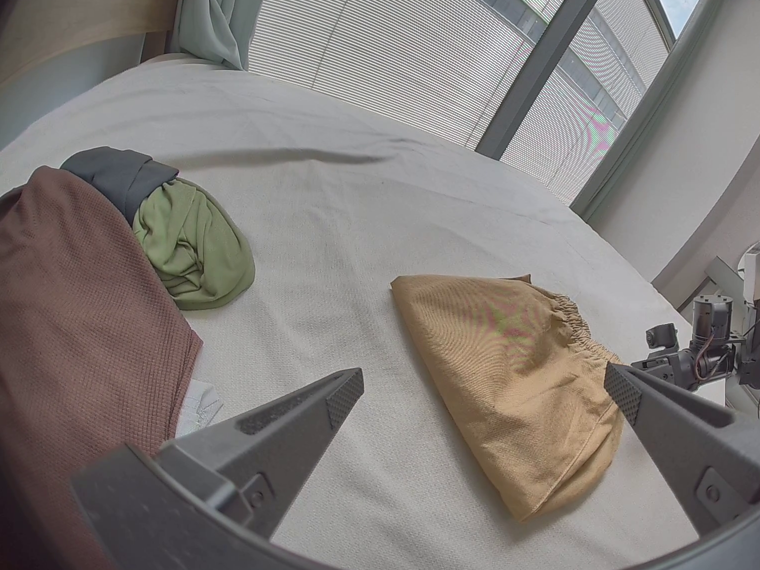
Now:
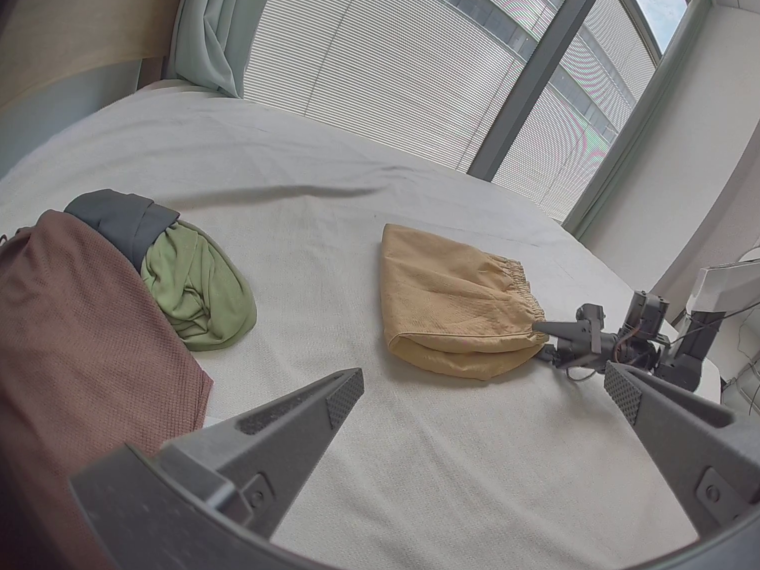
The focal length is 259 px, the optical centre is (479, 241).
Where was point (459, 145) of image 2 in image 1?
[465, 127]
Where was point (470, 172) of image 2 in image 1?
[478, 151]
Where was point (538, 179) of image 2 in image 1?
[546, 163]
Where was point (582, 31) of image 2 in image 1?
[593, 14]
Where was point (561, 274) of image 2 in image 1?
[570, 253]
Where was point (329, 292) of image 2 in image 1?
[333, 254]
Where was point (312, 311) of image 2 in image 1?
[315, 271]
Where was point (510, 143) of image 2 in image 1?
[518, 124]
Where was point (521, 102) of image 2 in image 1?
[530, 84]
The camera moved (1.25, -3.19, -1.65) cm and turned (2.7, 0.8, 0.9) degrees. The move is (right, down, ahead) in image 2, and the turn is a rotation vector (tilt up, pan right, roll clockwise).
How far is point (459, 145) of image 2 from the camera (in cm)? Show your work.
Same point in image 1: (465, 127)
Lens distortion: small
With the camera's turn undone = (465, 127) rotated by (-2.7, -0.8, -0.9) degrees = (460, 141)
Parallax in y = 141 - 145 = -4 px, too small to triangulate
Estimated depth ≈ 137.6 cm
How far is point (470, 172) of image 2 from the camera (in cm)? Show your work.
Same point in image 1: (478, 151)
Lens distortion: small
With the camera's turn undone = (478, 151) rotated by (-2.7, -0.8, -0.9) degrees = (473, 165)
Parallax in y = 165 - 172 = -7 px, too small to triangulate
Estimated depth ≈ 151.9 cm
